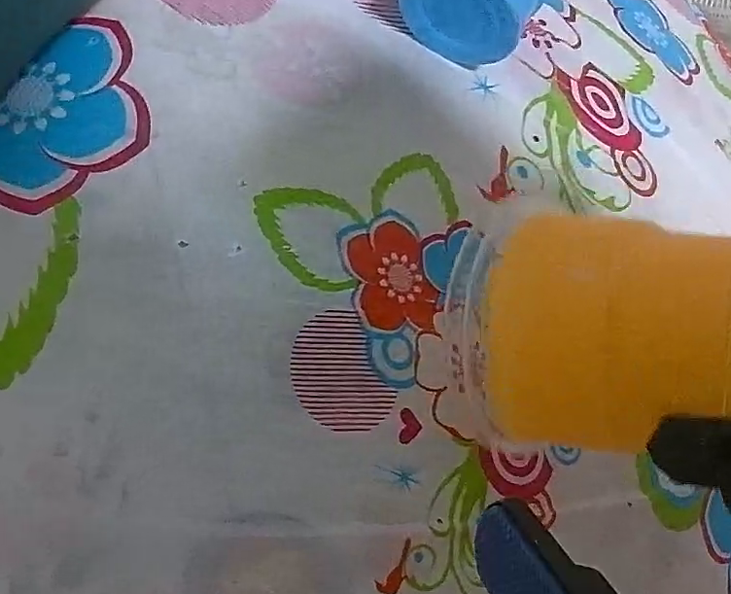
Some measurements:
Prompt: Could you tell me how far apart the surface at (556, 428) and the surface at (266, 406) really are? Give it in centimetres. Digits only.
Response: 8.0

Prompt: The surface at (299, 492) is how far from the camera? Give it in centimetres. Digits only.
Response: 16.1

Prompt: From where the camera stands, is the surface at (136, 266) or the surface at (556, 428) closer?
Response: surface at (556, 428)

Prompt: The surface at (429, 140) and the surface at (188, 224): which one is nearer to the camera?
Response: surface at (188, 224)

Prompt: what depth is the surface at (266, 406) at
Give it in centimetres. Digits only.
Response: 16.6

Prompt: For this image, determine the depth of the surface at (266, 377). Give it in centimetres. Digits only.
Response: 17.0

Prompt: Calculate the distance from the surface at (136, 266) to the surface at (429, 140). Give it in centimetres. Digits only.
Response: 12.1

